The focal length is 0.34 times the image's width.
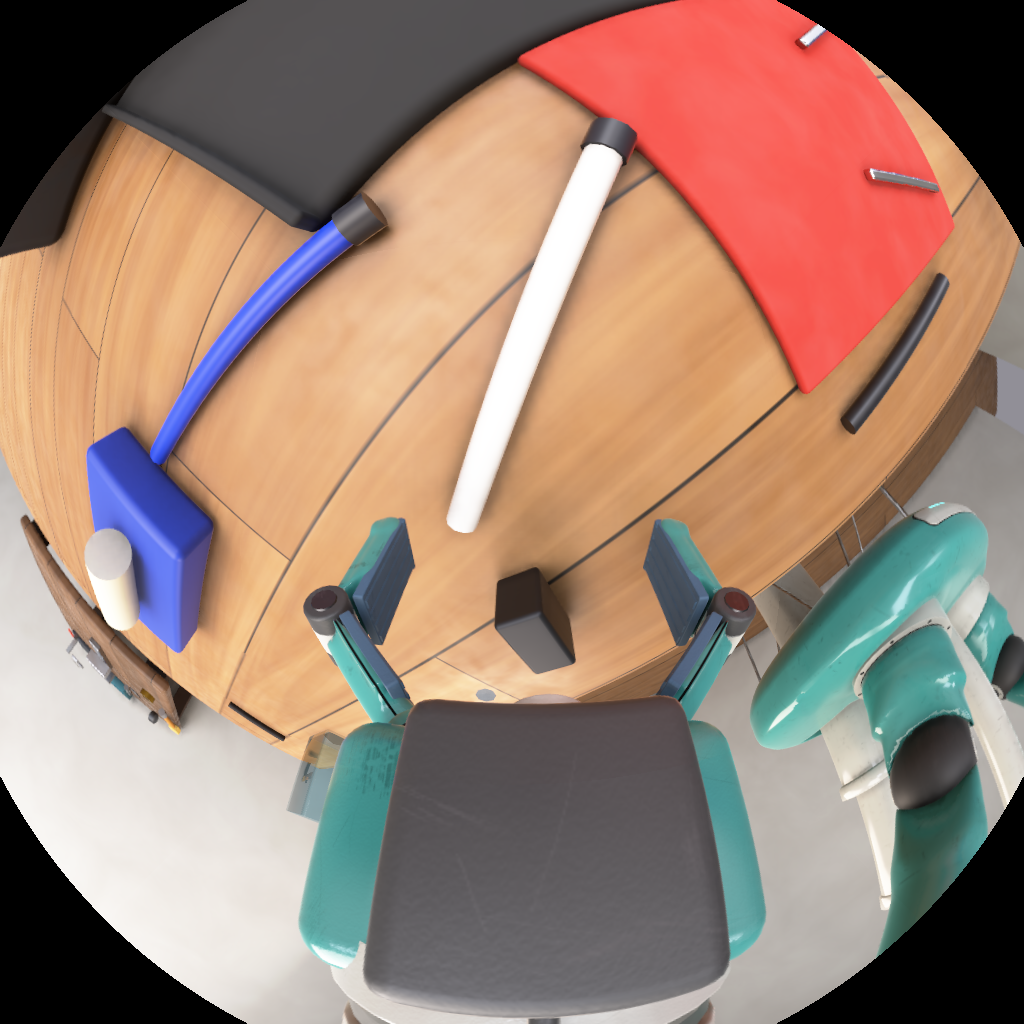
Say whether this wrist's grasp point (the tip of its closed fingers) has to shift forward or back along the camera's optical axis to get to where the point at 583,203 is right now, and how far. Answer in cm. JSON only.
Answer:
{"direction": "back", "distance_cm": 4.6}

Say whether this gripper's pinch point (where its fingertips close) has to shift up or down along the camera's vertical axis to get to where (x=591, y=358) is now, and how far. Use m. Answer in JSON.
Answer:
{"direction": "up", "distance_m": 0.079}

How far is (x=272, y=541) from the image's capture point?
197 millimetres

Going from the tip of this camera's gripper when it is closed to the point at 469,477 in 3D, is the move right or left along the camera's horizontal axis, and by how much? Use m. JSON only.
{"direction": "left", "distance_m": 0.026}

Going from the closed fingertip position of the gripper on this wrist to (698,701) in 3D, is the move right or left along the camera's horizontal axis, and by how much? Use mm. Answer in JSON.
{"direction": "right", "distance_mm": 40}

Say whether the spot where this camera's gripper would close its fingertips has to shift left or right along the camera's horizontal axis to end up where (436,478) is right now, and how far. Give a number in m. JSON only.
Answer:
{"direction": "left", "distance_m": 0.045}

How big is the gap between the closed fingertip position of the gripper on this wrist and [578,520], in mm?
55

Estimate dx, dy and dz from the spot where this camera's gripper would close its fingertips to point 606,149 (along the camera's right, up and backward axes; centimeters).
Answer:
(2.8, 14.8, 6.0)

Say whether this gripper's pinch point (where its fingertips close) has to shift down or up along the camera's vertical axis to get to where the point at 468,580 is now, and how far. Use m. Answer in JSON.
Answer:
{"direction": "down", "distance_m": 0.029}

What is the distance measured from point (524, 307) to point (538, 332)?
0.037ft

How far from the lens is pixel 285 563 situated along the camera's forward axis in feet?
0.680

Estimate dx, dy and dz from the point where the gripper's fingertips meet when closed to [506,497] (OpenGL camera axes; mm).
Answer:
(-10, 20, -40)

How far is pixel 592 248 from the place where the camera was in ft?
0.368

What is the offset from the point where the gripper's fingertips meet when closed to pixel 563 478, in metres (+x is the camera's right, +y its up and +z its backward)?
(0.018, 0.029, -0.034)

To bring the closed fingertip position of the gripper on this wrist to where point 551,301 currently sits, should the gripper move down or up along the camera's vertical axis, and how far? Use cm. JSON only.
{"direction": "up", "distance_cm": 9.1}

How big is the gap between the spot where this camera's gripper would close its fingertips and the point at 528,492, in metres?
0.044

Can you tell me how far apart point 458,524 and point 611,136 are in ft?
0.610

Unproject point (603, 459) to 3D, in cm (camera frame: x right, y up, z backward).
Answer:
(4.4, 2.5, -16.3)

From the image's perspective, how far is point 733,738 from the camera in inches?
45.08
